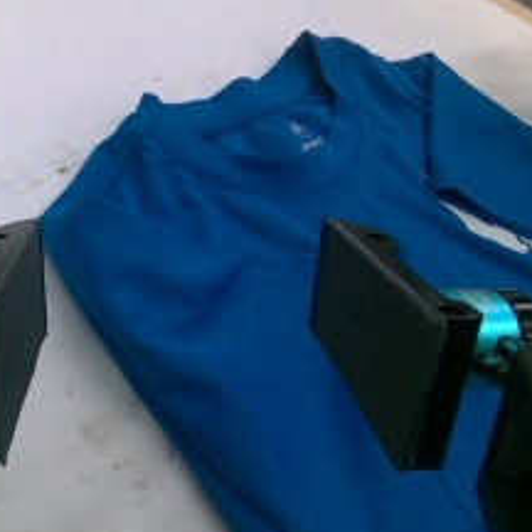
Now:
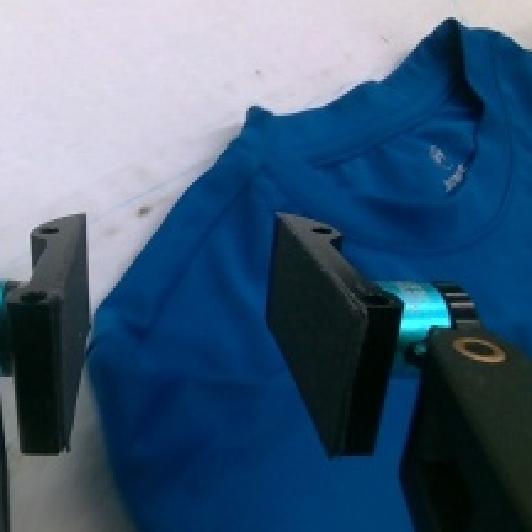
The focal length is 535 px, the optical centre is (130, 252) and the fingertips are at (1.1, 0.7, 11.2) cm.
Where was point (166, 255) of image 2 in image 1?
[78, 195]
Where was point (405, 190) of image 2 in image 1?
[268, 152]
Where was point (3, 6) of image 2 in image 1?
out of view
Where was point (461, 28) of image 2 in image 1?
[314, 37]
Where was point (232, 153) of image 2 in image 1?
[126, 125]
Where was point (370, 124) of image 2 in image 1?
[244, 107]
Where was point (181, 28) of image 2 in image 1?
[95, 46]
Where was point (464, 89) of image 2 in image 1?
[323, 83]
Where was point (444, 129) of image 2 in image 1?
[306, 111]
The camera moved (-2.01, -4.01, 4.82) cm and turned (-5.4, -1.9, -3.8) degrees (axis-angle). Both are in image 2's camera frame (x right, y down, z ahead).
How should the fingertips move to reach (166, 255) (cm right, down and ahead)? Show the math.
In image 1: (78, 195)
Lens distortion: small
With the camera's turn undone = (78, 195) rotated by (5.4, 1.9, 3.8) degrees = (101, 141)
Shift in y = 141 - 255 = -114 px
Pixels from centre = 141 - 252 = -111 px
Depth = (focal length · move down - pixels from centre · move ahead) / shift = (535 · (-4.01) - (-111) · 4.82) / (-114) = (-2145.35 - (-535.02)) / (-114) = -1610.33 / (-114) = 14.1 cm
Right of the camera = (x - centre x) · depth / focal length = (166 - 130) · 14.1 / 535 = 0.9 cm
Down from the camera = (y - centre y) · depth / focal length = (255 - 252) · 14.1 / 535 = 0.1 cm
From the fingertips = (right, down, depth) - fingertips = (0.9, 0.1, 14.1) - (1.1, 0.7, 11.2) = (-0.2, -0.6, 2.9) cm
Would the fingertips close on that exact spot? no
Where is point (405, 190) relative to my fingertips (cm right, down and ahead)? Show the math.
In image 1: (268, 152)
Lens distortion: small
With the camera's turn undone = (268, 152) rotated by (5.4, 1.9, 3.8) degrees = (299, 108)
Shift in x = 299 - 405 = -106 px
Pixels from centre = 299 - 130 = 169 px
Depth = (focal length · move right - pixels from centre · move ahead) / shift = (535 · (-2.01) - 169 · 4.82) / (-106) = (-1075.35 - 814.58) / (-106) = -1889.93 / (-106) = 17.8 cm
Right of the camera = (x - centre x) · depth / focal length = (405 - 130) · 17.8 / 535 = 9.1 cm
Down from the camera = (y - centre y) · depth / focal length = (190 - 252) · 17.8 / 535 = -2.1 cm
From the fingertips = (right, down, depth) - fingertips = (9.1, -2.1, 17.8) - (1.1, 0.7, 11.2) = (8.0, -2.8, 6.6) cm
Would the fingertips close on that exact spot? no
